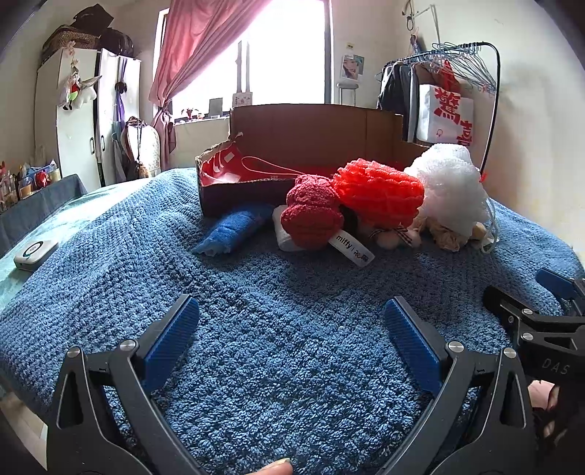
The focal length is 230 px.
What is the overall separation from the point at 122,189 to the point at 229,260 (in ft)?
1.450

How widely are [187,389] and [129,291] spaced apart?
84 mm

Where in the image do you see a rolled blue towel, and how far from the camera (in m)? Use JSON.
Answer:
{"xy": [230, 228], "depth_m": 0.171}

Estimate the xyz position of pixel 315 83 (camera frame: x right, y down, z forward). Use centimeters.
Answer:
(23.3, -139.6, 175.2)

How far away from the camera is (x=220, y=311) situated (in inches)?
4.64

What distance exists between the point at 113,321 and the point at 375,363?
0.143 meters

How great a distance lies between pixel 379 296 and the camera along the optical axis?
12.8 centimetres

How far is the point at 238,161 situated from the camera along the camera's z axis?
1.259ft

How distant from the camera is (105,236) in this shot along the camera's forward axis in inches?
7.50

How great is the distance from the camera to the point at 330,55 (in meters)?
1.580

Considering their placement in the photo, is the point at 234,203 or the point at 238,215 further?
the point at 234,203

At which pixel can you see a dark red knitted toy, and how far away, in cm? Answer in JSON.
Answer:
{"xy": [313, 214], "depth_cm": 15.9}

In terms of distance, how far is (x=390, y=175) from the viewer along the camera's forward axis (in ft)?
0.519

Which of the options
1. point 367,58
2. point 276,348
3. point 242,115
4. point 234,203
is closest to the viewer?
point 276,348

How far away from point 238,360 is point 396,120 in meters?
0.514

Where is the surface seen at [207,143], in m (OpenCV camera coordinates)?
(-0.755, -0.825, 1.852)

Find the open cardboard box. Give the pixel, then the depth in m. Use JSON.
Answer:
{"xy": [318, 135], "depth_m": 0.434}

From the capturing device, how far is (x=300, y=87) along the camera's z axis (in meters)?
1.772

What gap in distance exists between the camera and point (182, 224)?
21.1cm

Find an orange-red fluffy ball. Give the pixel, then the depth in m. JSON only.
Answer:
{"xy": [378, 196], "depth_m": 0.161}

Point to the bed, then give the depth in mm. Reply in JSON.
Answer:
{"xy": [256, 329], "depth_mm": 106}

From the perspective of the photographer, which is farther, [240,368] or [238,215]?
[238,215]
